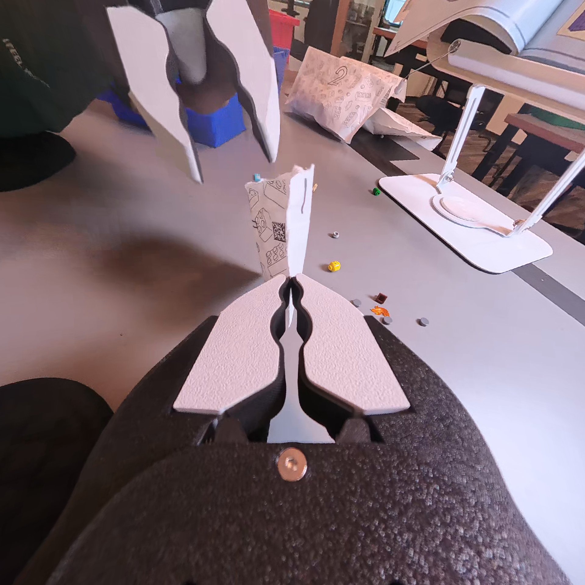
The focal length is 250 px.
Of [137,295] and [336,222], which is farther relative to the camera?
[336,222]

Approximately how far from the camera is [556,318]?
0.26m

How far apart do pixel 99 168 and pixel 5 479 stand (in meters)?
0.33

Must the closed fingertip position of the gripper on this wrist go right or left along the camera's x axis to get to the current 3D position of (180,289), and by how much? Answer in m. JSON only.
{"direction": "left", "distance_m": 0.095}

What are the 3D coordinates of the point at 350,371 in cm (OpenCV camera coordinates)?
(1.8, 2.4, 7.4)

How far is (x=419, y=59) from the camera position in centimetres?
172.8

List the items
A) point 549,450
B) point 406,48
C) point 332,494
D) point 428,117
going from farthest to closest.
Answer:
1. point 428,117
2. point 406,48
3. point 549,450
4. point 332,494

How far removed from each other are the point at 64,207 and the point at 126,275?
0.407 feet

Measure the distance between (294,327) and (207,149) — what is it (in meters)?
0.34

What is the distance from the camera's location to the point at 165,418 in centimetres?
6.2

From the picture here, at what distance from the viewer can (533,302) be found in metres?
0.27

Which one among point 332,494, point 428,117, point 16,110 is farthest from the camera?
point 428,117

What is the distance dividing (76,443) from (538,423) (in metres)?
0.29

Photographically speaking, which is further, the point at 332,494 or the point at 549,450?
the point at 549,450

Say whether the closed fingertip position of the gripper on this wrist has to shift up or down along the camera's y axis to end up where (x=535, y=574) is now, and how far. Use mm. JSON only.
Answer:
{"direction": "down", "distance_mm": 54}

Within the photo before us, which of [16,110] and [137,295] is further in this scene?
[16,110]

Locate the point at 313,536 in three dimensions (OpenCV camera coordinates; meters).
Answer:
(0.004, 0.040, 0.041)

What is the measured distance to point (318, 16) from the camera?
2936 millimetres

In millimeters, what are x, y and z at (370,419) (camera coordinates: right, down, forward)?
(20, 32, 62)

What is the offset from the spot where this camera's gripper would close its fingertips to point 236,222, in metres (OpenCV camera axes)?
(-0.063, -0.071, 0.134)

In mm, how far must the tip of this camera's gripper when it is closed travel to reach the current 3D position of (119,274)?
161

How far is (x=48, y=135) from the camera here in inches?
12.42

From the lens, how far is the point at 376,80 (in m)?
0.45

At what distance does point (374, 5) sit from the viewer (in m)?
3.96

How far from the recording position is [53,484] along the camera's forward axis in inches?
4.33

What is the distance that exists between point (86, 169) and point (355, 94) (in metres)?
0.46

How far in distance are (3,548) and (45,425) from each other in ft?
0.15
